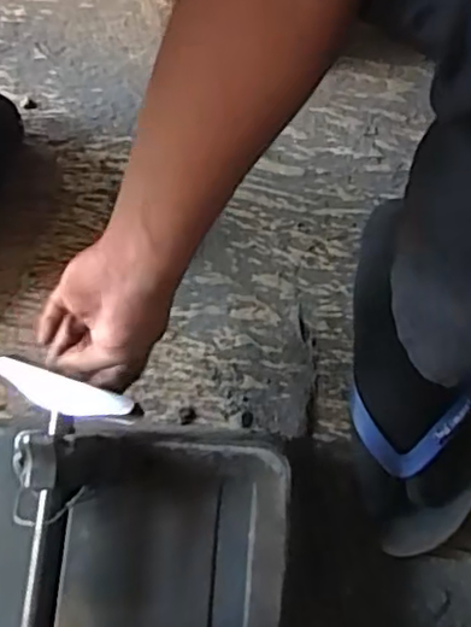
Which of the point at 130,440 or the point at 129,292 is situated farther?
the point at 130,440

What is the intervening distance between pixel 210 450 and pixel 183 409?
80 millimetres

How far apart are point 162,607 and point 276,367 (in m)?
0.20

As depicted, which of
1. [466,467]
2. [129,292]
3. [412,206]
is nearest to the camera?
[412,206]

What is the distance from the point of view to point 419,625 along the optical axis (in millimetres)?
578

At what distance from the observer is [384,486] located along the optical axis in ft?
1.86

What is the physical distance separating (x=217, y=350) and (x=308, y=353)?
0.08 metres

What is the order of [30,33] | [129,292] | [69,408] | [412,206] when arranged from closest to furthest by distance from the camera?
1. [412,206]
2. [129,292]
3. [69,408]
4. [30,33]

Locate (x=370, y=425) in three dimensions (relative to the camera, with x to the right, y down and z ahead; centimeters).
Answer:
(10.3, 8.3, 55.6)

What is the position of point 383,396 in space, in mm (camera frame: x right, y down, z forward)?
(115, 62, 559)

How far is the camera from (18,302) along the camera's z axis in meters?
0.64

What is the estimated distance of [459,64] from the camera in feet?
0.80

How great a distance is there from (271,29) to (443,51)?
0.09 meters

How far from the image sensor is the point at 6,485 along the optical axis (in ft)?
1.79

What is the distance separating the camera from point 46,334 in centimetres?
53.4

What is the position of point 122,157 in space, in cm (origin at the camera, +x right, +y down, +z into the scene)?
(-10.2, -14.2, 64.9)

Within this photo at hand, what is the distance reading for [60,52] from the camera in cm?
66.6

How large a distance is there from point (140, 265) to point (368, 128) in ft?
1.00

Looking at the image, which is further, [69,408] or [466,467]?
[466,467]

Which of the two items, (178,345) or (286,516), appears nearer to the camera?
(286,516)

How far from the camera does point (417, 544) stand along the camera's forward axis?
56.6cm

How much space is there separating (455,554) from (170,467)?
24.0cm

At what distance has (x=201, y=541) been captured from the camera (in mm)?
536
